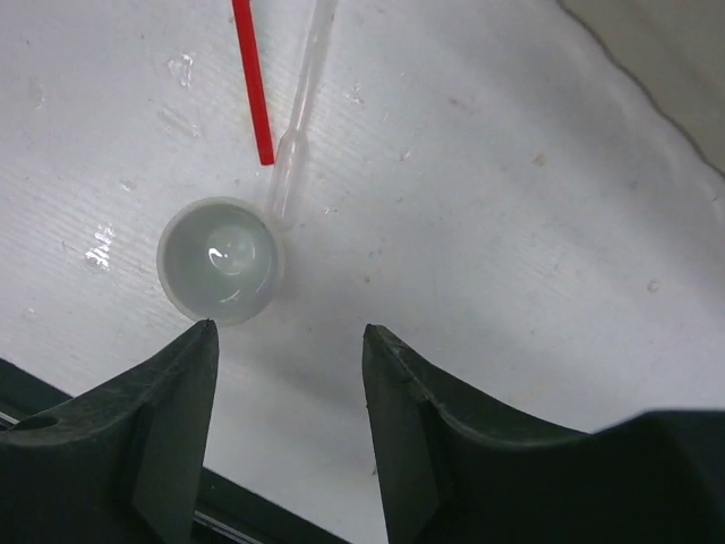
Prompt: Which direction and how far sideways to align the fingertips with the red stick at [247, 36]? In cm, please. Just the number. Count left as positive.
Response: 1.5

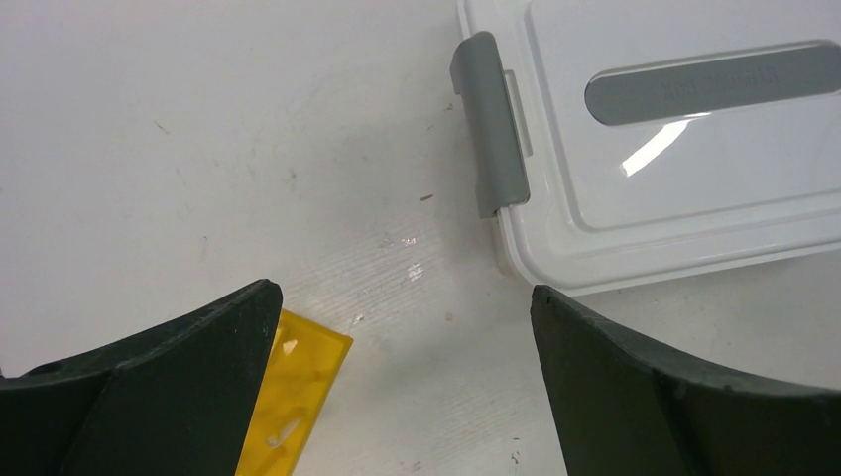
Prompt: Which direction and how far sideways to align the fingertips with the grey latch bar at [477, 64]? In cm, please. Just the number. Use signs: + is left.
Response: -3.8

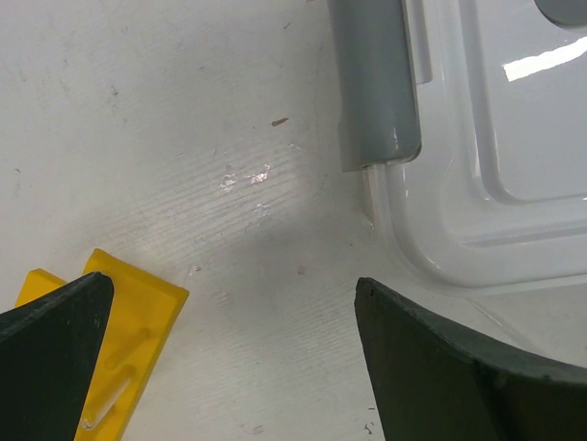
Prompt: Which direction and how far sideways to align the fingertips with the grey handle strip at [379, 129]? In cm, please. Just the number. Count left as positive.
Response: -5.3

